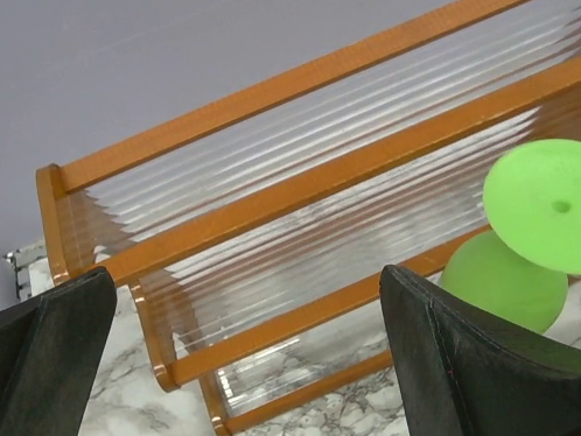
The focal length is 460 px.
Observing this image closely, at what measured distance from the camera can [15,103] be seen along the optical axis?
46.3 centimetres

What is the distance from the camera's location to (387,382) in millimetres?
507

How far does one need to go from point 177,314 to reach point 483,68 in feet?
1.199

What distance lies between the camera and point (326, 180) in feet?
0.952

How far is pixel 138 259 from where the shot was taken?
284 mm

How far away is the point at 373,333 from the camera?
1.745 ft

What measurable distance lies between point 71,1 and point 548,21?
15.73 inches

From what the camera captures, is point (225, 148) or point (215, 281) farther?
point (215, 281)

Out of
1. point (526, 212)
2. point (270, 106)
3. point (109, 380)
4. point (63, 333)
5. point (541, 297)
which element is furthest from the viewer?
point (109, 380)

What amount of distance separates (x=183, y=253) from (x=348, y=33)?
0.395m

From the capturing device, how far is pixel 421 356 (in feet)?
0.375

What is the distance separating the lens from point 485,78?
0.349 m

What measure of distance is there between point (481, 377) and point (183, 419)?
501 mm

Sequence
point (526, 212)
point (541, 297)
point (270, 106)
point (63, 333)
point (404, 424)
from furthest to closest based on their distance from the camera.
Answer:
point (404, 424), point (270, 106), point (541, 297), point (526, 212), point (63, 333)

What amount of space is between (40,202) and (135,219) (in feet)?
0.276

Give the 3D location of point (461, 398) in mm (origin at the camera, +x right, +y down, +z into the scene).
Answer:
(34, 36, 92)

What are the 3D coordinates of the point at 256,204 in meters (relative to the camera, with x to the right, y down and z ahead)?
(-0.022, -0.008, 0.289)

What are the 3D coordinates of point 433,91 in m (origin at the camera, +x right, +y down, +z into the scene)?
(0.107, -0.095, 0.349)

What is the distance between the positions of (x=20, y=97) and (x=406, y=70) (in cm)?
38.5

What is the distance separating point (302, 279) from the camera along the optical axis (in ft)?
1.873

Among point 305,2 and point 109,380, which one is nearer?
point 305,2

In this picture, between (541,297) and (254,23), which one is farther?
(254,23)

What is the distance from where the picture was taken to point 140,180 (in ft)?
1.112
